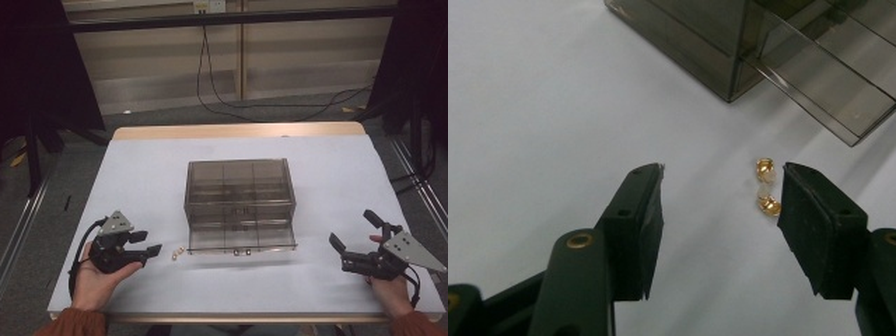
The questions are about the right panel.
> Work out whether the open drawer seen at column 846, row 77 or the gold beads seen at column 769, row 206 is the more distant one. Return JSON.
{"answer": "gold beads"}
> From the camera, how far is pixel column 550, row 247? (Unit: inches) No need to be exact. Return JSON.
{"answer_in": 6}
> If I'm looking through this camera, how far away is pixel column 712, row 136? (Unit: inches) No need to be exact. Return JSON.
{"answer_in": 7}
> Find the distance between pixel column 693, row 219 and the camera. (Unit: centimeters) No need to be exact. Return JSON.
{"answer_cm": 16}
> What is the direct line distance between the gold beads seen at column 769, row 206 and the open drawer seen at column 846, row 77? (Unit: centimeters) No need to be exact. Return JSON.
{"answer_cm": 7}
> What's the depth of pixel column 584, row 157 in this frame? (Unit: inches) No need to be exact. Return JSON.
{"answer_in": 7}
